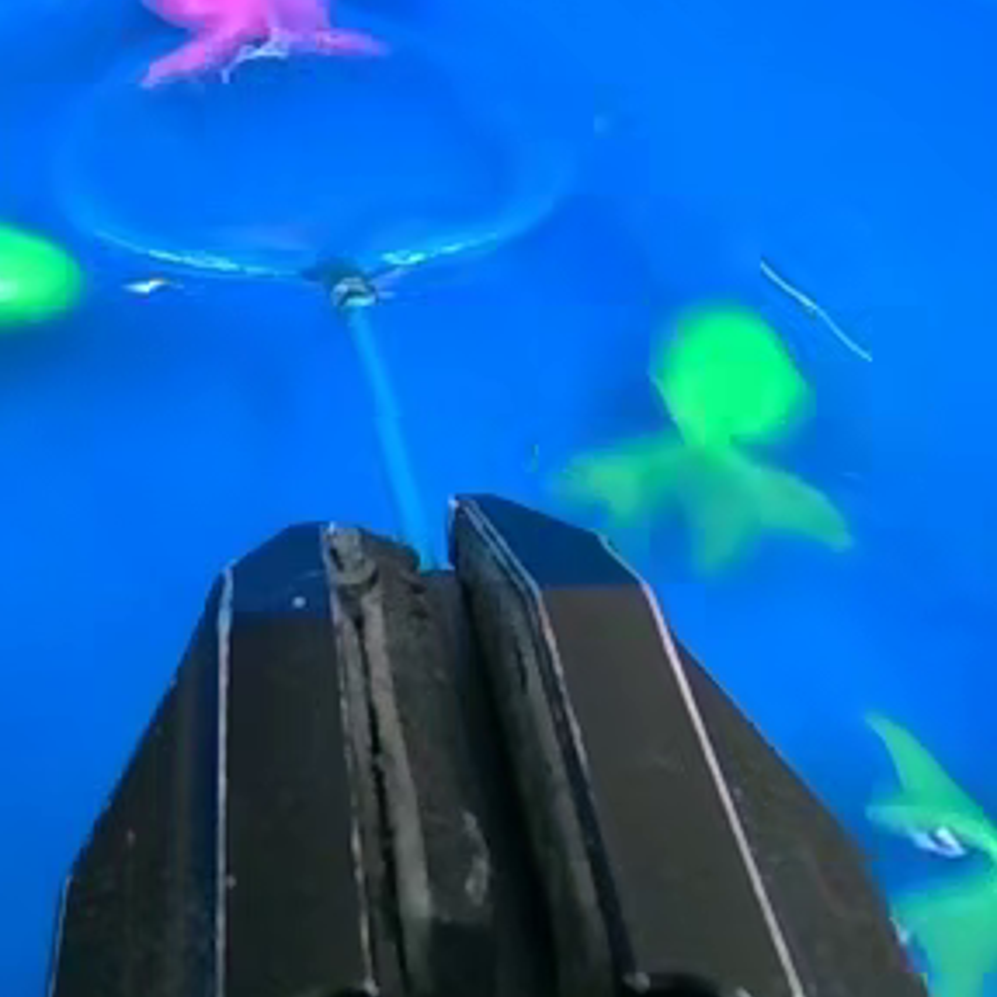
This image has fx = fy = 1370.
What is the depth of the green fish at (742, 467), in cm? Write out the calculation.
True size ≈ 2.9 cm
Opposite edges: (663, 408), (846, 545)
Size in the image = √((846 − 663)² + (545 − 408)²) = 229 px
Distance = focal length × true size ÷ size in the image = 1370 × 2.9 ÷ 229 = 17.3 cm
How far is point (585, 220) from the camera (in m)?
0.21
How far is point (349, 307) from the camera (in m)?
0.20
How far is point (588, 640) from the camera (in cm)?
7.1
